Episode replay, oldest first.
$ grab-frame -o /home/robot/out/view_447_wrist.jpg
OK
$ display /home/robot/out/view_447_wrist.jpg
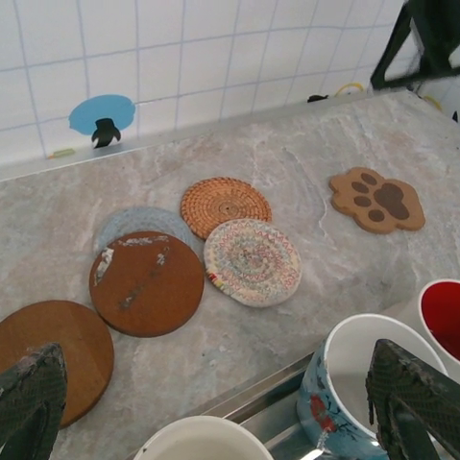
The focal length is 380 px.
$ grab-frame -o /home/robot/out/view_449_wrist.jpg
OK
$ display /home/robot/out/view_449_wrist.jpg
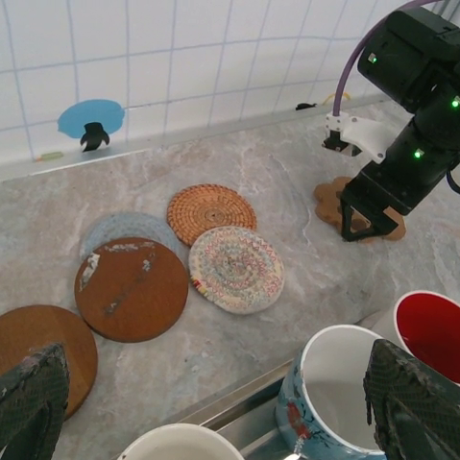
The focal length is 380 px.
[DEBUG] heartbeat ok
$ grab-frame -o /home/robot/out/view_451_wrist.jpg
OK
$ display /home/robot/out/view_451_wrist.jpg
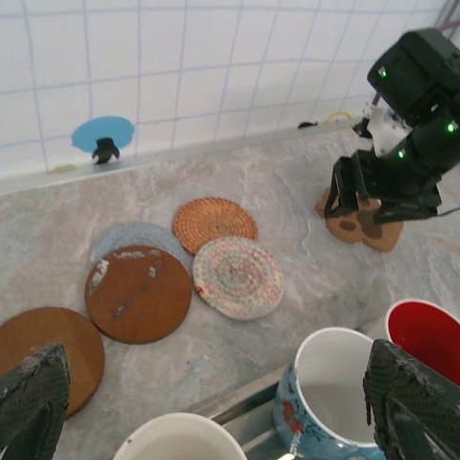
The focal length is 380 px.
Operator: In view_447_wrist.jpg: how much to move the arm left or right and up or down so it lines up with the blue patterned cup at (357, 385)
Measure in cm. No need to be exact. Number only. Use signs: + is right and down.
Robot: [+12, +19]
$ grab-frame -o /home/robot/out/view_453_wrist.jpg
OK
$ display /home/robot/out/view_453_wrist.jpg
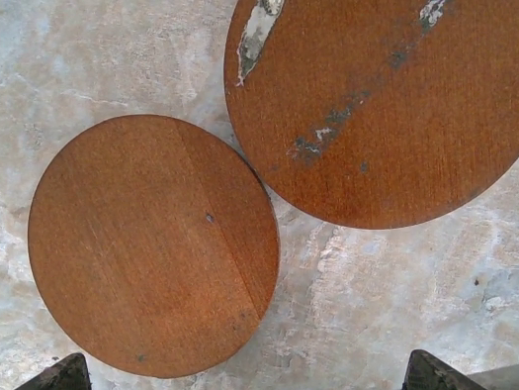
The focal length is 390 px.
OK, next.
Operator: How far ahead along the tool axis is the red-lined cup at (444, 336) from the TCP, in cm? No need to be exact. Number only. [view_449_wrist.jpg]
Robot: 19
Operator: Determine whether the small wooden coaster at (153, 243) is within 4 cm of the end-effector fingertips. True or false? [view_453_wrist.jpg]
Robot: false
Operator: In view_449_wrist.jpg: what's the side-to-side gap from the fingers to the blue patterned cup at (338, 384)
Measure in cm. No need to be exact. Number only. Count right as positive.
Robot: +10
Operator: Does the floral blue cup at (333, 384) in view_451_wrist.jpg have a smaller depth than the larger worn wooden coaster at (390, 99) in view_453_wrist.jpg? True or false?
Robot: false
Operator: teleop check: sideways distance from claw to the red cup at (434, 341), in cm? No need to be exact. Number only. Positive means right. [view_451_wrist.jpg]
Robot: +21
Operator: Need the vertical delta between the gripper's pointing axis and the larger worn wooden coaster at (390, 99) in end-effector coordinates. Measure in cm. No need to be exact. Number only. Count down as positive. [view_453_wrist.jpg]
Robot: -5
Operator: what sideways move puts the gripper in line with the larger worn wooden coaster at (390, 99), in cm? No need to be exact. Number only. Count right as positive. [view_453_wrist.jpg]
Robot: +5
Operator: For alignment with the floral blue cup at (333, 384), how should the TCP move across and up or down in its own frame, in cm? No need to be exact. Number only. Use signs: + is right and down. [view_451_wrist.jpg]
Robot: [+10, +20]
